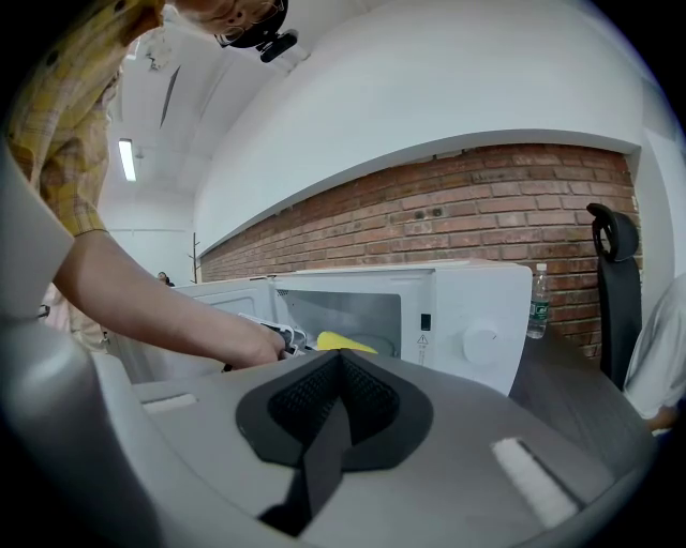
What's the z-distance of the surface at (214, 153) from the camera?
191.9 centimeters from the camera.
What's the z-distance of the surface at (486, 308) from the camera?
12.0 centimeters from the camera.
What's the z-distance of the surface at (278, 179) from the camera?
89.0 centimeters from the camera.
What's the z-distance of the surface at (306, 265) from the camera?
98.9 centimeters from the camera.
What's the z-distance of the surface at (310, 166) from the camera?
73.5 centimeters from the camera.
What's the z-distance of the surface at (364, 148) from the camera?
56.4 centimeters from the camera.
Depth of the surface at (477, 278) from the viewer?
12.8 centimeters from the camera.
